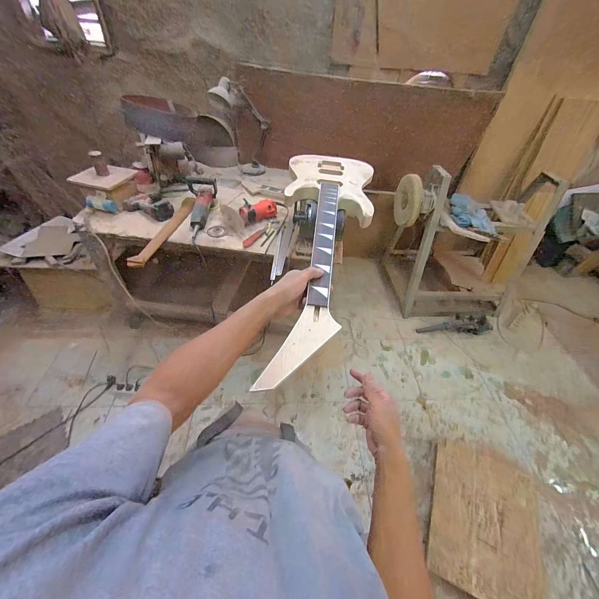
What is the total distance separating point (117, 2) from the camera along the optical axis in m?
1.247

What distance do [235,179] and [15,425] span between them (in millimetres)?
1578

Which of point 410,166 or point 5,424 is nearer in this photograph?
point 5,424

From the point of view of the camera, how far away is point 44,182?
171.5 centimetres

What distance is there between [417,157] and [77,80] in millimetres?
1909

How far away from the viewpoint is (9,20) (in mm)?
1248

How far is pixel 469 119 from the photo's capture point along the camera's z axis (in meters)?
1.390

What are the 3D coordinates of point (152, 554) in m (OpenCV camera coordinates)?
(-0.090, 0.156, 0.165)

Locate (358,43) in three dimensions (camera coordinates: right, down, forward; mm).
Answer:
(304, -1314, 1386)

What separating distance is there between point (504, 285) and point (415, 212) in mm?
1009

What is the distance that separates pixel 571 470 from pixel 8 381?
273.1 cm

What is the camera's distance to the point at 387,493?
1.406 ft

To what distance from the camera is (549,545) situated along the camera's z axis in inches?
41.26

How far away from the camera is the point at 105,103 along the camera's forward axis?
1.549 meters

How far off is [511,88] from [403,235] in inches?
40.00

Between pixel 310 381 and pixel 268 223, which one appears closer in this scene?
pixel 268 223

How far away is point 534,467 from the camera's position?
4.088 ft

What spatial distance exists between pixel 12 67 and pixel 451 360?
2.880 metres

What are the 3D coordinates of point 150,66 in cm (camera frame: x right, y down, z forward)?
(-79.2, -124.0, 143.5)

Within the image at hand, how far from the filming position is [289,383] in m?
1.431

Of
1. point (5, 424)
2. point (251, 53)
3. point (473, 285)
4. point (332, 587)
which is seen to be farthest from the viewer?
point (473, 285)

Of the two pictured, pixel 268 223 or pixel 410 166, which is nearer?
pixel 268 223

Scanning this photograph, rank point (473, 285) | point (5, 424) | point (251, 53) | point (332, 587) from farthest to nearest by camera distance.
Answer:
point (473, 285) → point (251, 53) → point (5, 424) → point (332, 587)
